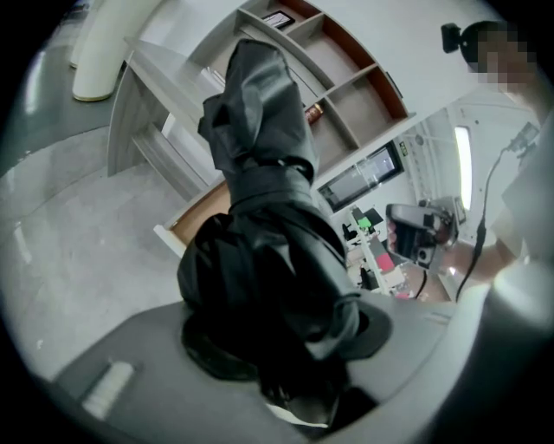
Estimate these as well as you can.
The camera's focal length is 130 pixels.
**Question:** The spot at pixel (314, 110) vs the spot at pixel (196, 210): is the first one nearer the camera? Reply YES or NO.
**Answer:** NO

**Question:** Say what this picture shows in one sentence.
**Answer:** A wide-angle view shows a bundled black umbrella in front of a grey shelving unit in a bright room, with a person at the right edge.

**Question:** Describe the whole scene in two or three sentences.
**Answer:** A folded black umbrella fills the middle of a round, wide-angle view. Behind it is a grey shelving unit with open compartments, standing on a shiny grey floor. On the right are a person with a blurred face, some camera-like equipment and a cluttered area in the background.

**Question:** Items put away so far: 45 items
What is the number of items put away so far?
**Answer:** 45 items

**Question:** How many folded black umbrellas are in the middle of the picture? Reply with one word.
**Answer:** One

